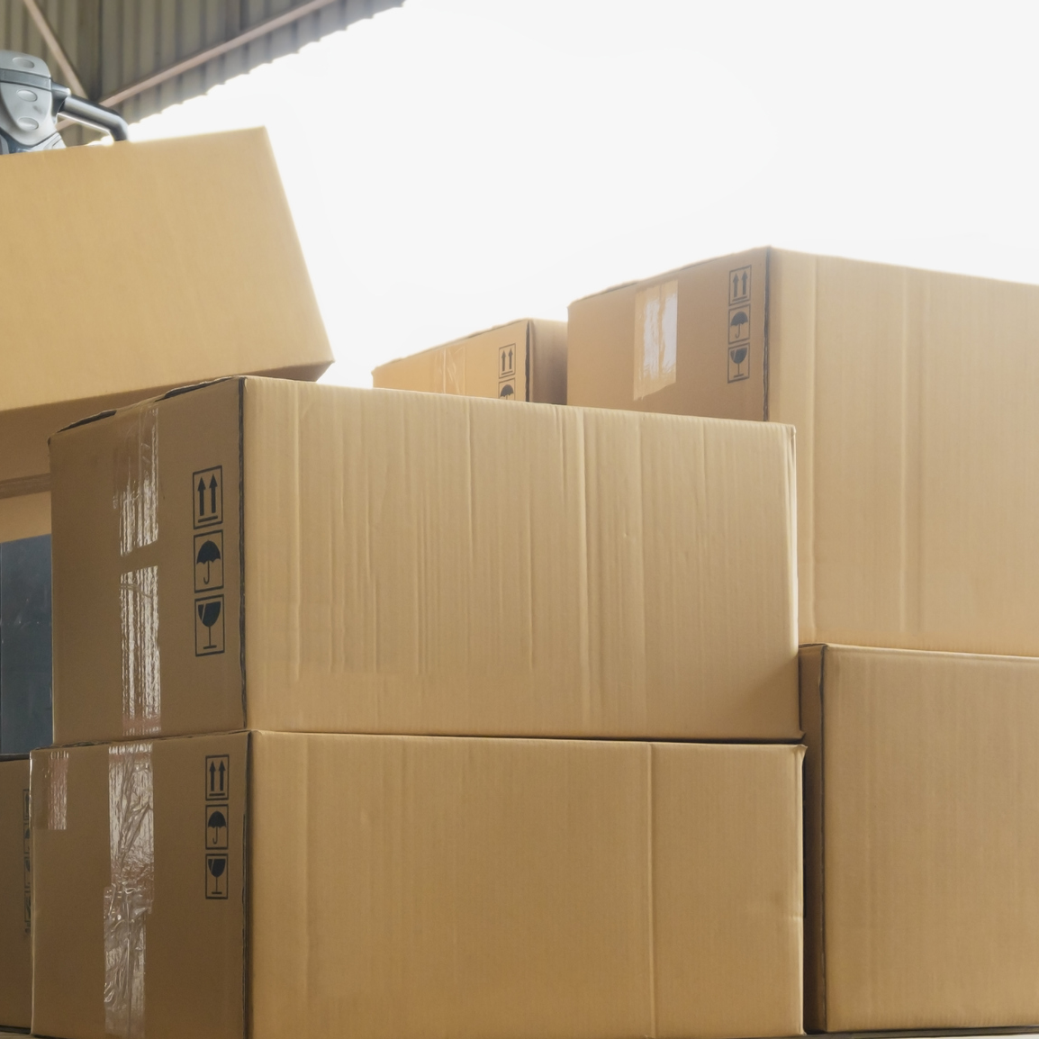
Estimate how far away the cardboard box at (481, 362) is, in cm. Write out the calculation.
Opposite edges: (373, 369), (566, 387)
Actual span ~ 29.3 cm
Span in the image = sqrt((566 - 373)**2 + (387 - 369)**2) = 194 px
Focal length ~ 1730 px
Distance = focal length * actual span / span in the image = 1730 * 29.3 / 194 = 261.3 cm
